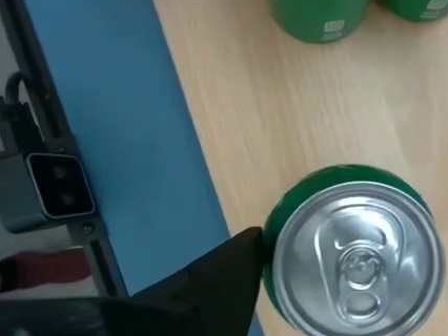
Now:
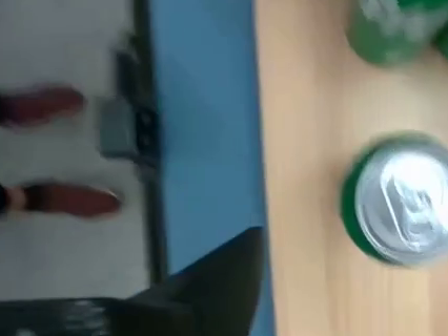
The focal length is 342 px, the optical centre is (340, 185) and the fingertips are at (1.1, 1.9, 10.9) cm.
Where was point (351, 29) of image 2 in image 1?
[277, 8]
